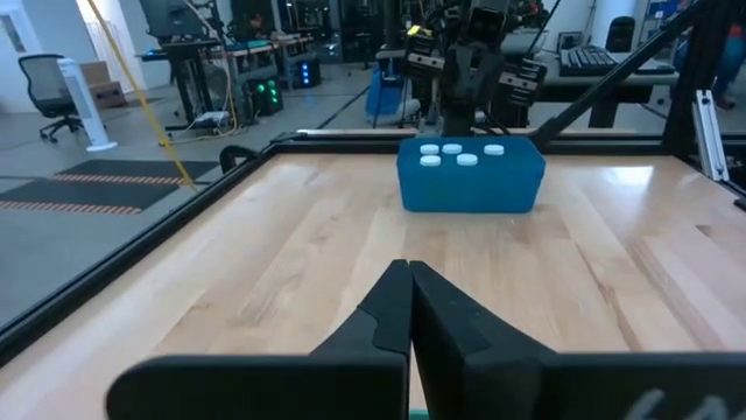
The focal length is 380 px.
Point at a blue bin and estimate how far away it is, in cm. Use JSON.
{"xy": [493, 187], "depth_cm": 46.7}
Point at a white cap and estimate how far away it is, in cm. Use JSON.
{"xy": [467, 159], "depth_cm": 48.8}
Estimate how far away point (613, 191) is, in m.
0.52
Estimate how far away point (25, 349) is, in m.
0.32
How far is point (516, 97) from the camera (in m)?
0.50
